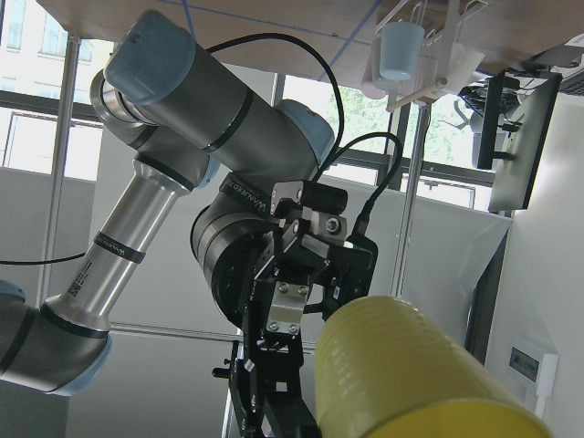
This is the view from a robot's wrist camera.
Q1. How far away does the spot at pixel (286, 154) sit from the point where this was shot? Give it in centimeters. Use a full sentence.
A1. The distance between the lens and the spot at pixel (286, 154) is 40.7 cm.

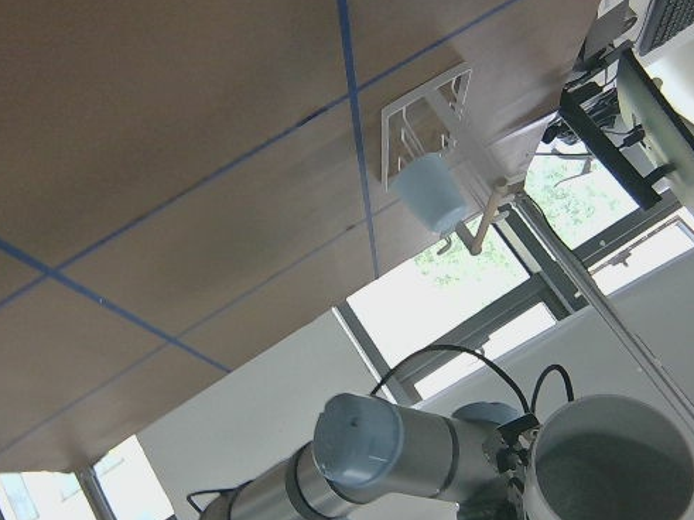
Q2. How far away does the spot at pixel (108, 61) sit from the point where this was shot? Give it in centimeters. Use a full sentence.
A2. The distance between the lens and the spot at pixel (108, 61) is 51.8 cm.

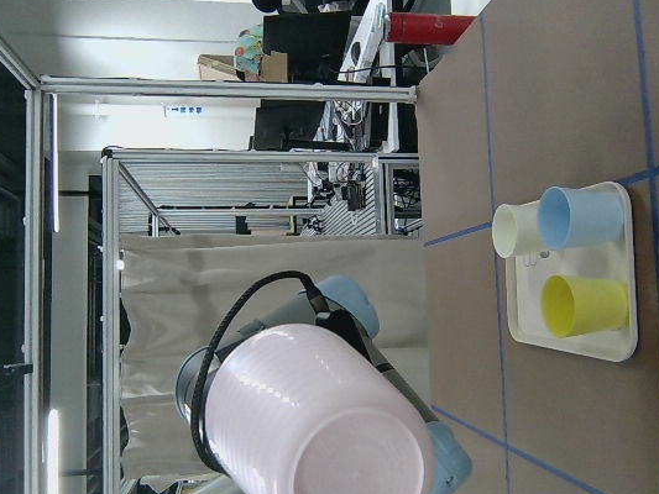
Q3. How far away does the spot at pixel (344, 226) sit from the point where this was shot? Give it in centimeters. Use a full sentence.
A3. The distance between the lens and the spot at pixel (344, 226) is 256.6 cm.

